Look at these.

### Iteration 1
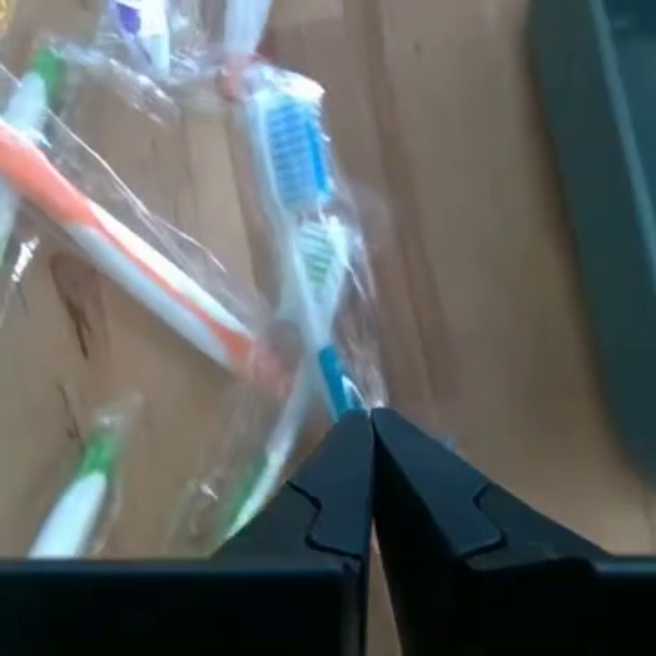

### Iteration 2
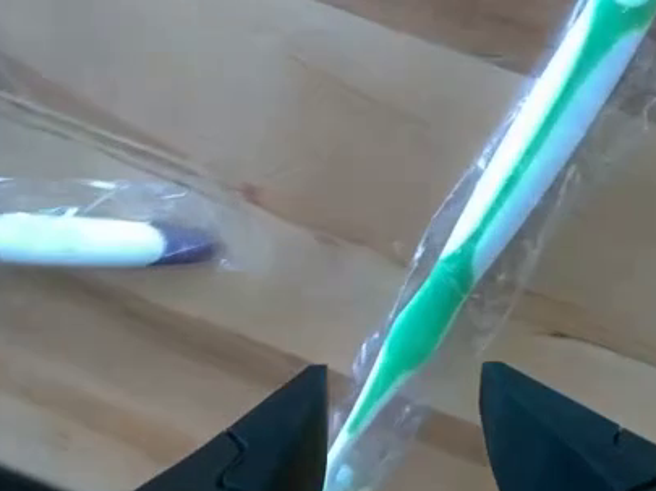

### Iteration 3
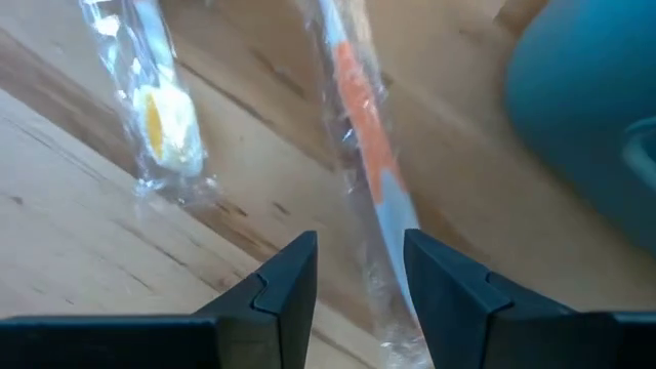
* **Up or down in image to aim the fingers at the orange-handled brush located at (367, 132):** Up
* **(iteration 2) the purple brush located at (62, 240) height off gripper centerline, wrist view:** 2.0 cm up

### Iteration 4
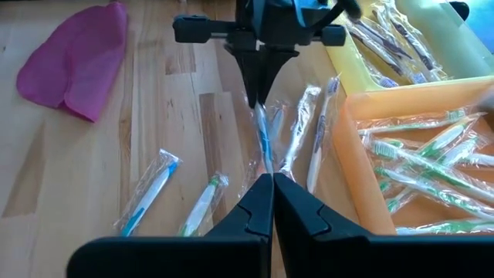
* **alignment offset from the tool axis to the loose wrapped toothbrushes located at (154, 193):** 11.9 cm to the left, then 9.8 cm down
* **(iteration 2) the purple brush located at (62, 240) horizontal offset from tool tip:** 9.1 cm to the left

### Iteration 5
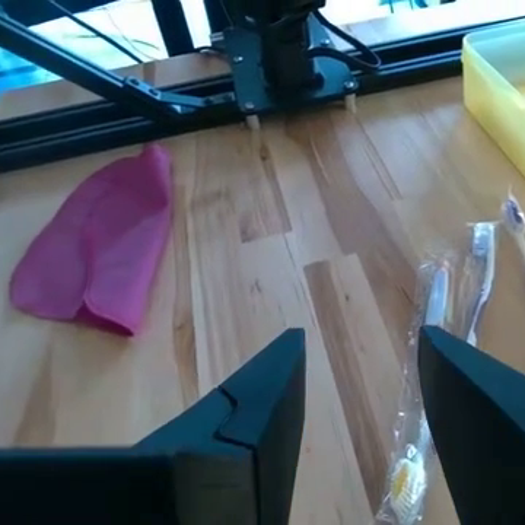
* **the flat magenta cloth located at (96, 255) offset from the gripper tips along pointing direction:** 26.9 cm
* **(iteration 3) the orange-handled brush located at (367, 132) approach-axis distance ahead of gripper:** 3.4 cm

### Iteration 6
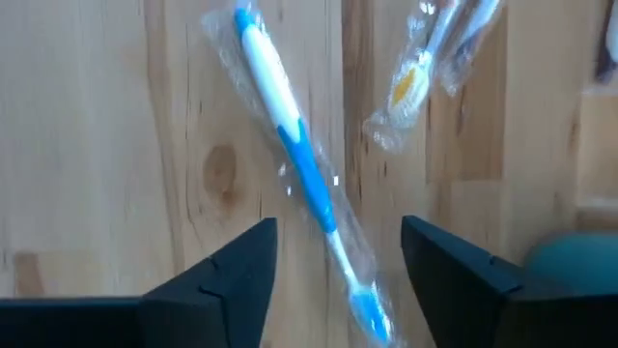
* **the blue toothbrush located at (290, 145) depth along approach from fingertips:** 5.9 cm
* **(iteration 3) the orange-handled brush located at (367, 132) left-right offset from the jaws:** 0.2 cm to the right
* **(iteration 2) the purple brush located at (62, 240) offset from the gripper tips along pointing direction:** 3.8 cm
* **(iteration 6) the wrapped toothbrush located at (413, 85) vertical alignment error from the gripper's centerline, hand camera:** 4.2 cm up
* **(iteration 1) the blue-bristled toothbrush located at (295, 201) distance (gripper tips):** 7.7 cm
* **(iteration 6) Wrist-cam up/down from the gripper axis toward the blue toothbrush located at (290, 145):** Up
